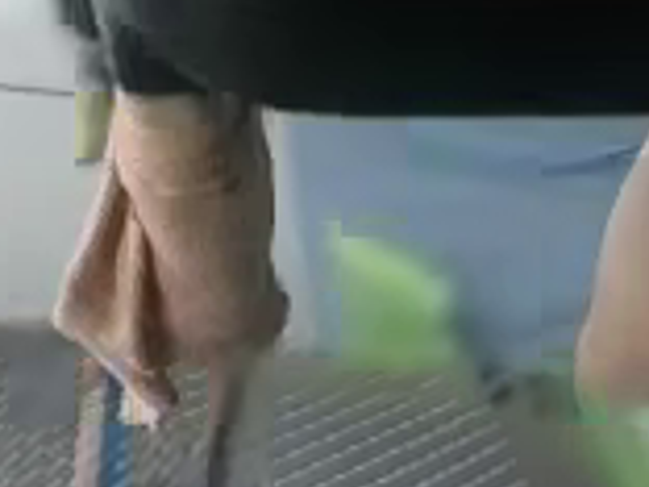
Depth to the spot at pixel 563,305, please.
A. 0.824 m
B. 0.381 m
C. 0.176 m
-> A.
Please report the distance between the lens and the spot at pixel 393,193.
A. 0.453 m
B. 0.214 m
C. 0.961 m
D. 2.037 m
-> C.
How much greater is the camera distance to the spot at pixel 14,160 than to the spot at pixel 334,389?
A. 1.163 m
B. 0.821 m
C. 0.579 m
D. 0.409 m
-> D.
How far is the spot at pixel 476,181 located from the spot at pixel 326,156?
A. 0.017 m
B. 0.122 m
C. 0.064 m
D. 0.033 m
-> B.
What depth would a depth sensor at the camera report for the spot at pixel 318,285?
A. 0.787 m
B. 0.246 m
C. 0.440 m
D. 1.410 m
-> A.
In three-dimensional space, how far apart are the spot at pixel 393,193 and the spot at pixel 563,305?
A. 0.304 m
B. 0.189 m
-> B.
